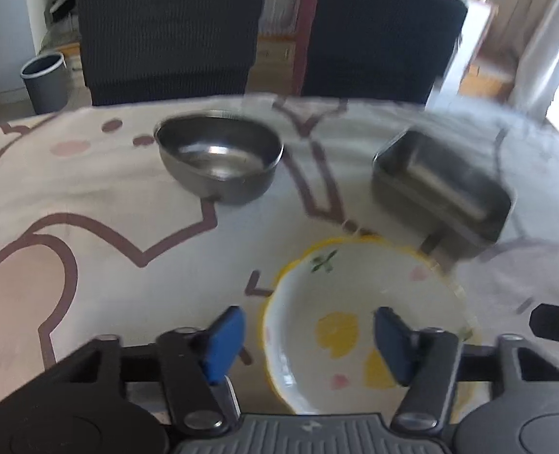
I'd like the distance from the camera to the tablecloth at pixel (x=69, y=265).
10 inches
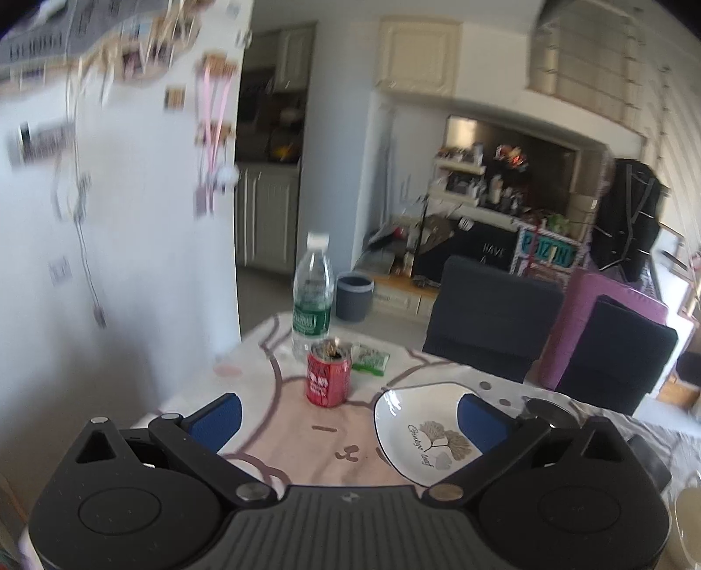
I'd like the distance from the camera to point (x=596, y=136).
47 inches
